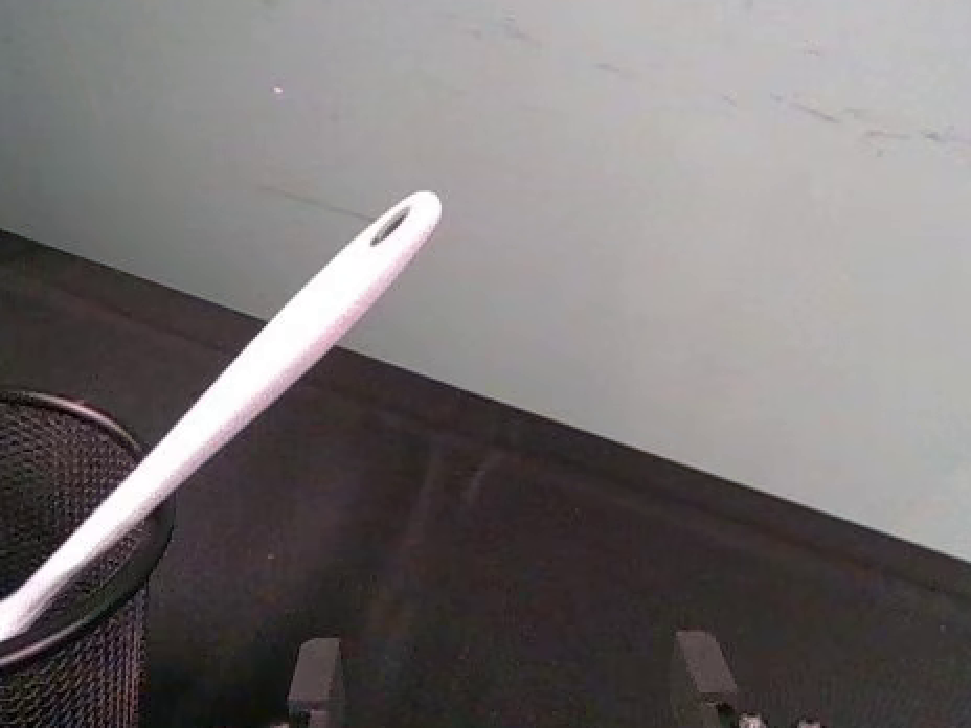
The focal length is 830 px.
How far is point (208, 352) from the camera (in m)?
0.41
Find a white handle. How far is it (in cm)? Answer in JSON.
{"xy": [360, 273], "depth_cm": 15.8}
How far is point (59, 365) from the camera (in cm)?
38.0
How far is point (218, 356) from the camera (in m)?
0.41
